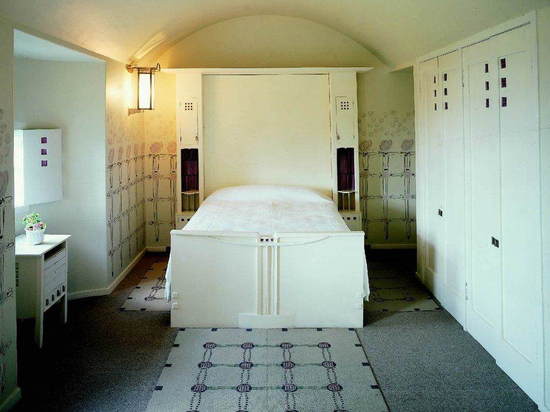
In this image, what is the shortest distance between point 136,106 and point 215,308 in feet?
7.86

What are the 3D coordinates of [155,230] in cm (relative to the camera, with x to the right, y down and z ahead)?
(-142, 29, 551)

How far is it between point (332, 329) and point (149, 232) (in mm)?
2953

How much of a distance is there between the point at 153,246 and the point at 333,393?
11.5 ft

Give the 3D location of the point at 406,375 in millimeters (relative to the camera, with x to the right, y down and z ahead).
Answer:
(763, 984, 2710)

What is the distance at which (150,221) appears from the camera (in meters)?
5.50

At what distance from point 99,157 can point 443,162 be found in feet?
9.26

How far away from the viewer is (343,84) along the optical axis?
5109mm

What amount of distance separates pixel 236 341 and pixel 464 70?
2.46 m

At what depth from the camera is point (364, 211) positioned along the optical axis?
220 inches

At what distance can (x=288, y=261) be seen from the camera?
10.9 ft

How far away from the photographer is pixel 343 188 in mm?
5328

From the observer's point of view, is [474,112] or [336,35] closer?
[474,112]

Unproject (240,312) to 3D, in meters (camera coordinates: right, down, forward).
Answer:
(-0.25, 0.76, 3.34)

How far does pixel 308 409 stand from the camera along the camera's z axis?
7.80ft

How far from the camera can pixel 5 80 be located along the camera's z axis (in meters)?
2.33

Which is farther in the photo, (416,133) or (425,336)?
(416,133)

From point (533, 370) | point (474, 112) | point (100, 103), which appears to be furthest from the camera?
point (100, 103)

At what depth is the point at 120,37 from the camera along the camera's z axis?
12.4ft

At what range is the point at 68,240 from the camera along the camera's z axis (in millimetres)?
3936

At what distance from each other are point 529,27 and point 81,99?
3213 mm

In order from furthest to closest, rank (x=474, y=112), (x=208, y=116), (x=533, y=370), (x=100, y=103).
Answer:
(x=208, y=116) → (x=100, y=103) → (x=474, y=112) → (x=533, y=370)
